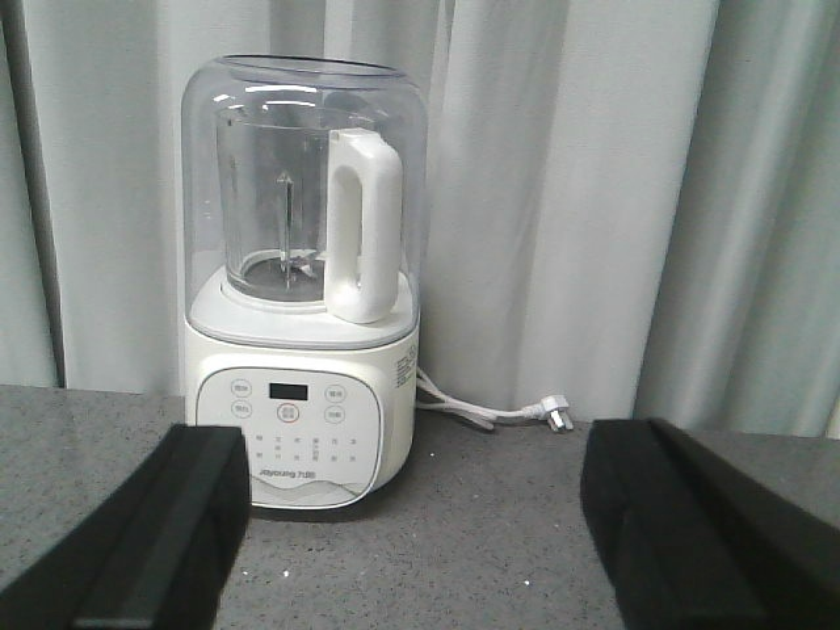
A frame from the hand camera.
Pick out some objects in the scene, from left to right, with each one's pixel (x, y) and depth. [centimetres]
1. white blender: [306, 218], 53.1 cm
2. gray curtain: [631, 204], 64.8 cm

